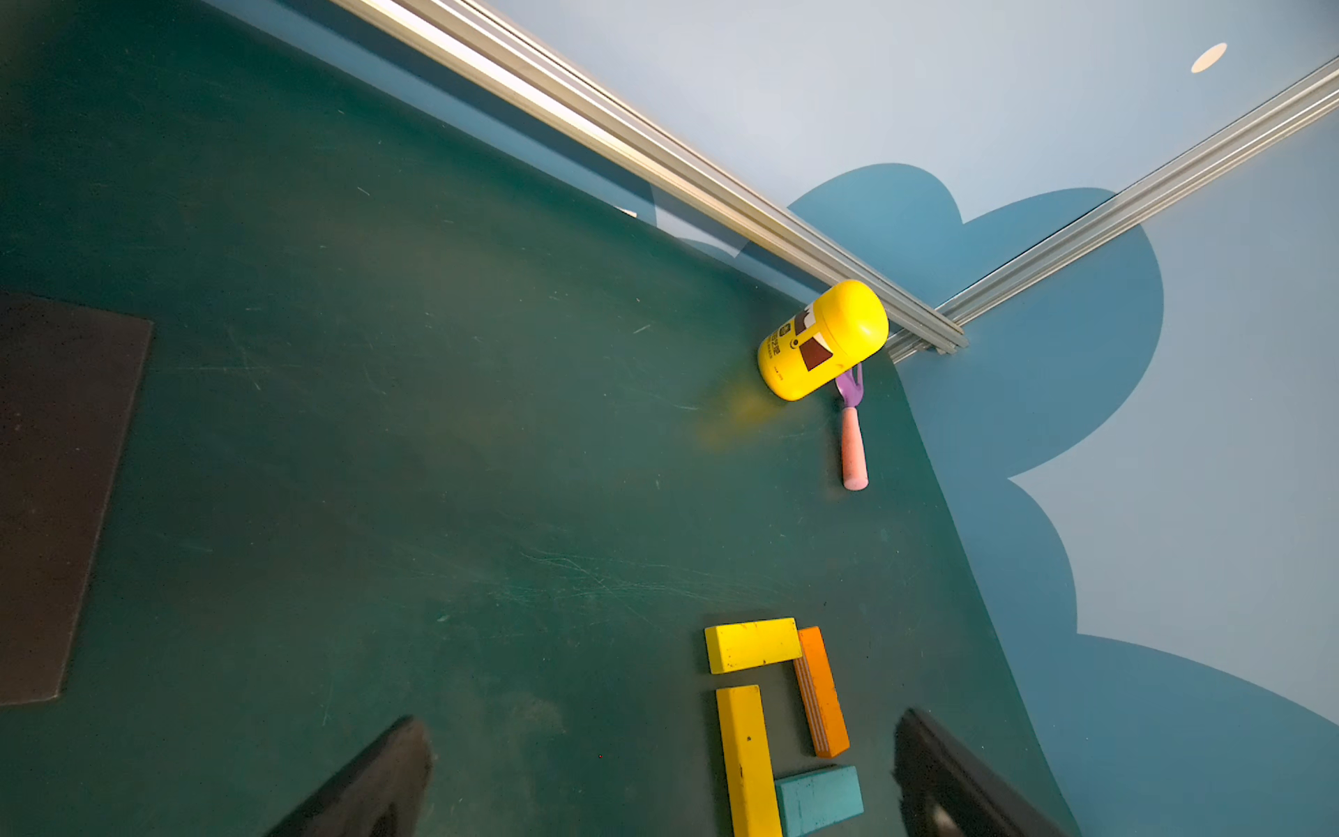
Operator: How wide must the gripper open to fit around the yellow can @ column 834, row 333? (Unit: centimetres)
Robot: approx. 6.5 centimetres
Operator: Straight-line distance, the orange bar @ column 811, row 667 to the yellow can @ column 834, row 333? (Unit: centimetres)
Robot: approx. 26.4 centimetres
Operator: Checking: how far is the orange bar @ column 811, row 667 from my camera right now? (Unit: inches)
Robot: approx. 14.2 inches
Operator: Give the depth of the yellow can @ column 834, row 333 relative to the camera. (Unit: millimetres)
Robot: approx. 421 millimetres
